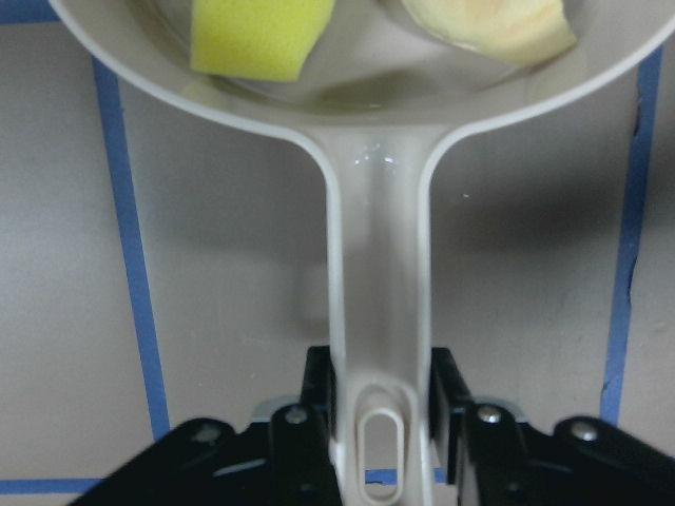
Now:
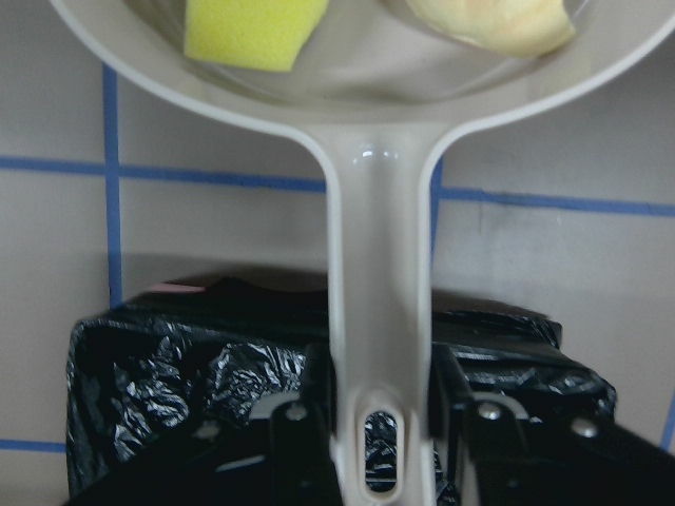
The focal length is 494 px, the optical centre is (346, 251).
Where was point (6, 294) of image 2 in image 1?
out of view
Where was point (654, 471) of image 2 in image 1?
on the gripper
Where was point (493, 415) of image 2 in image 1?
on the gripper
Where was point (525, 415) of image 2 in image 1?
on the gripper
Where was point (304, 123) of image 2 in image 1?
moved
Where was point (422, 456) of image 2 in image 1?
moved
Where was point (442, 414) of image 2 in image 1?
on the gripper
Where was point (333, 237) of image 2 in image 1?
moved
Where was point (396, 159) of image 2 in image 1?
moved
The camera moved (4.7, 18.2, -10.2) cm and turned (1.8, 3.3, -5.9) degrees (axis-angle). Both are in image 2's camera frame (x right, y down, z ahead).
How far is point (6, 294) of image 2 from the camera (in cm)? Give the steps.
Same point in image 1: out of view, so can't triangulate
Estimated depth ≈ 37.7 cm
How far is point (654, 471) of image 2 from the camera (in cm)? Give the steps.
Same point in image 1: it moves with the camera, so can't triangulate
Estimated depth ≈ 9.0 cm
